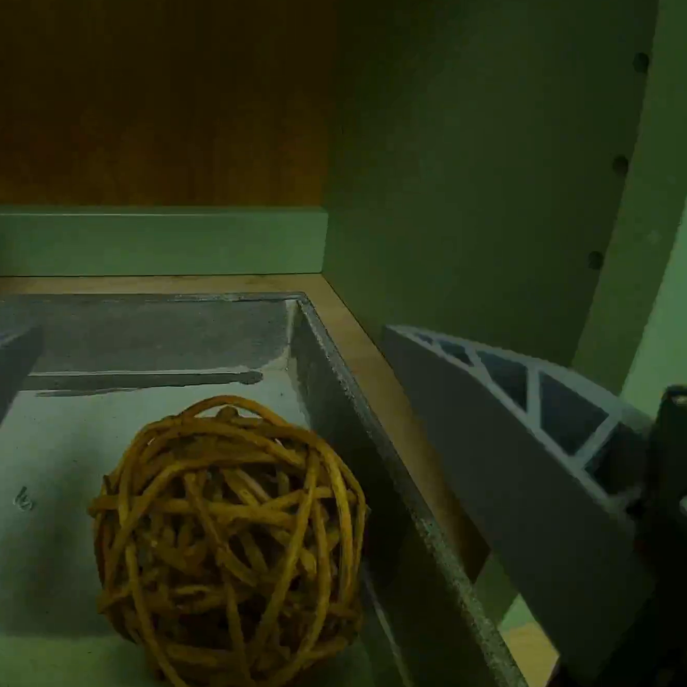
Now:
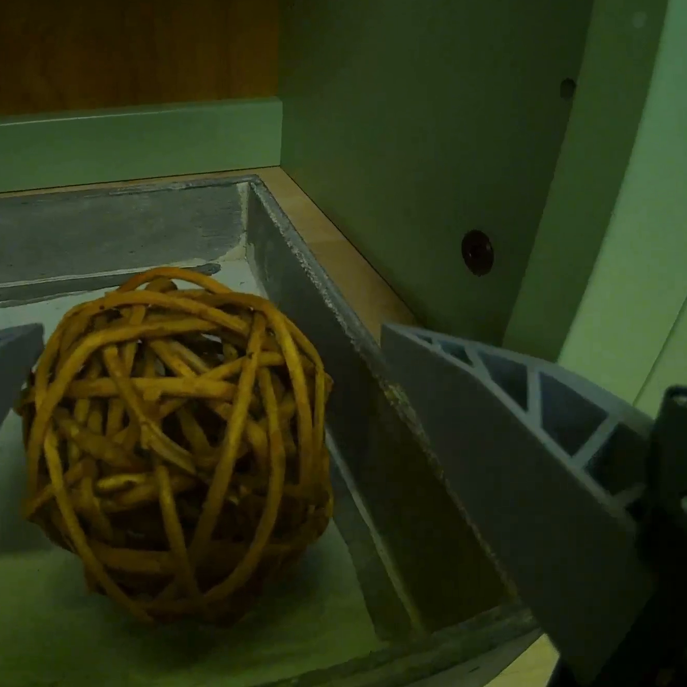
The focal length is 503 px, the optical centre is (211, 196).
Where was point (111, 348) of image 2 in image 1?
[190, 474]
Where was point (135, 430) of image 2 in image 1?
[207, 548]
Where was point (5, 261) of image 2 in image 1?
[66, 352]
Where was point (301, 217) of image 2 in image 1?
[340, 328]
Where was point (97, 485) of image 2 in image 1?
[172, 591]
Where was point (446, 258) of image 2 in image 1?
hidden
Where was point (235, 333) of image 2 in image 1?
[291, 465]
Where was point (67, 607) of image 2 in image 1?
[117, 686]
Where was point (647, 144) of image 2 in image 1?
[652, 342]
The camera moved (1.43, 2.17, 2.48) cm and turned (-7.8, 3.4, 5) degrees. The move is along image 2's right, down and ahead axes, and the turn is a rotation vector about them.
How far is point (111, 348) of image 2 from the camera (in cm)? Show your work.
Match in image 1: (190, 474)
Lens distortion: too large to triangulate
Estimated depth ≈ 10.5 cm
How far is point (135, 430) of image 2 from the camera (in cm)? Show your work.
Match in image 1: (207, 548)
Lens distortion: too large to triangulate
Estimated depth ≈ 9.6 cm
